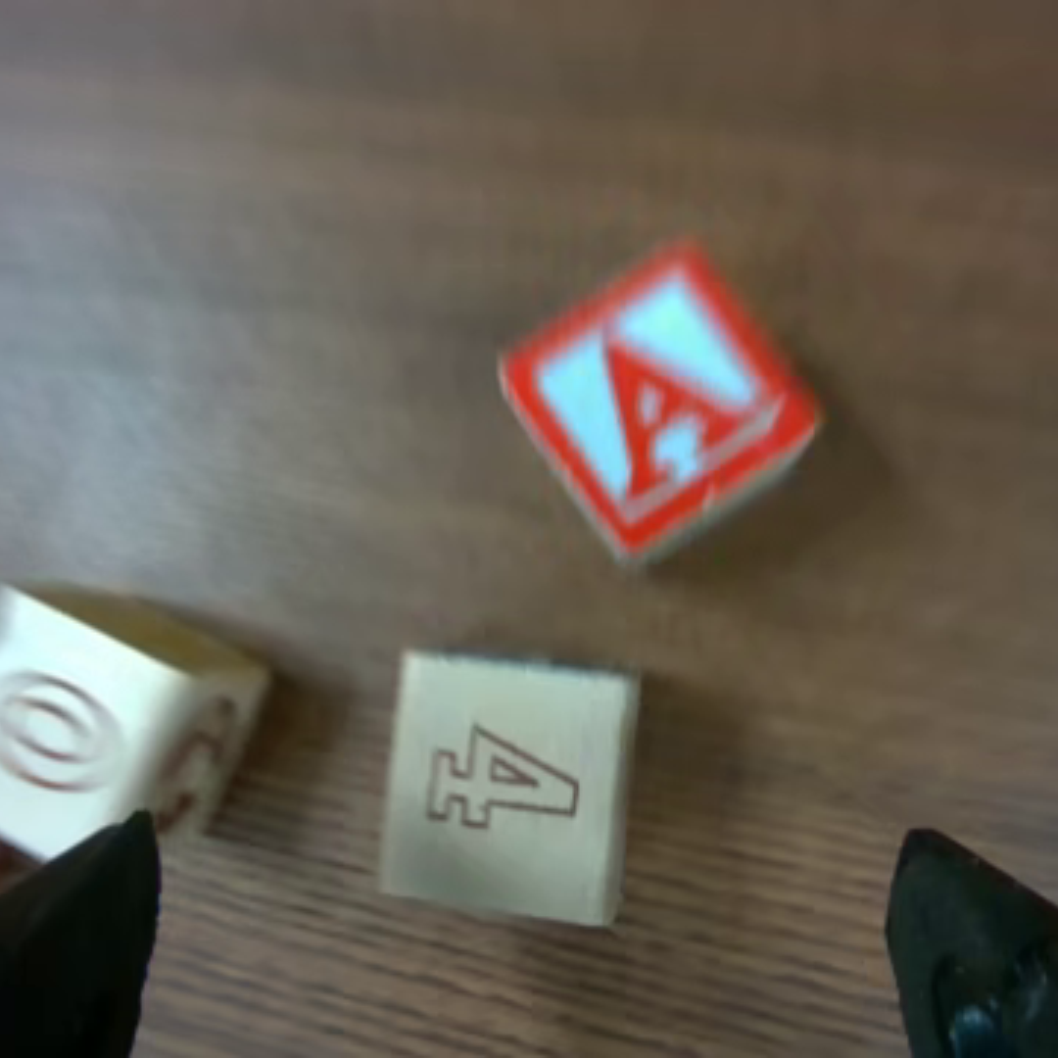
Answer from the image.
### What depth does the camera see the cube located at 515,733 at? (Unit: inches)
Around 4.8in

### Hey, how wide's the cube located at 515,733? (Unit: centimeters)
Around 3.0cm

